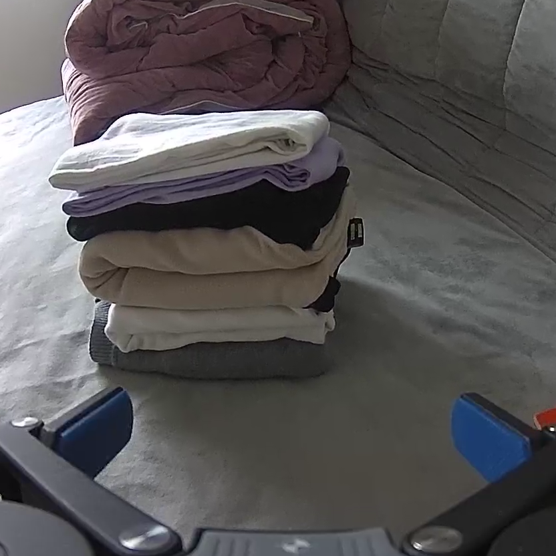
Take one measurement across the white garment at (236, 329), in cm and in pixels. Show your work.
Physical size ≈ 17.3 cm
Edges: (105, 328), (331, 330)
Size in the image = sqrt((331 - 105)^2 + (330 - 328)^2) = 226 px
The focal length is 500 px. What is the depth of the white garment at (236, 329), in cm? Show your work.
Depth = focal length * physical size / size in the image = 500 * 17.3 / 226 = 38.3 cm
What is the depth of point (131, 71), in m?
0.750
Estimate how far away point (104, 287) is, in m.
0.358
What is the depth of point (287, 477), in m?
0.310
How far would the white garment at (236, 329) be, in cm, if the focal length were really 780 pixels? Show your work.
Depth = focal length * physical size / size in the image = 780 * 17.3 / 226 = 59.7 cm
